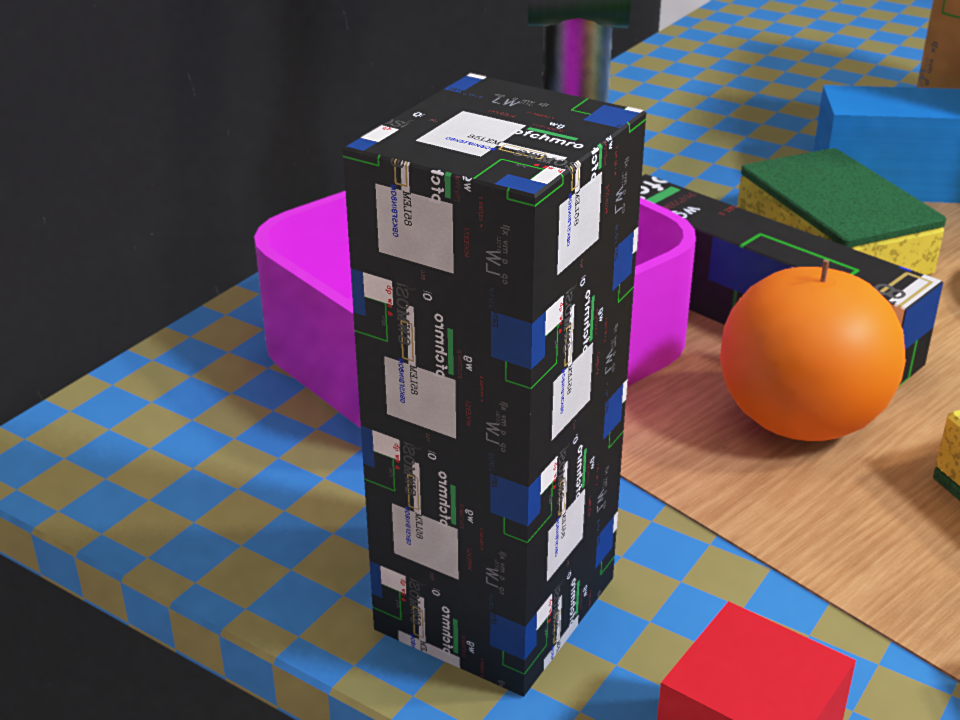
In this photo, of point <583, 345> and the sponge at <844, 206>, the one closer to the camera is point <583, 345>.
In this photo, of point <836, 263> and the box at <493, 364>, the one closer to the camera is the box at <493, 364>.
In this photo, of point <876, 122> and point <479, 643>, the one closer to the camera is point <479, 643>.
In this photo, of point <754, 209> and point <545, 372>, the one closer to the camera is point <545, 372>.
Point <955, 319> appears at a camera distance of 68 centimetres.
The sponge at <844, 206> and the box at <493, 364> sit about 39 centimetres from each other.
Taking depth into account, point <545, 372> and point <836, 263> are 29 centimetres apart.
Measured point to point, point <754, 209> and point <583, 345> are 37 centimetres apart.
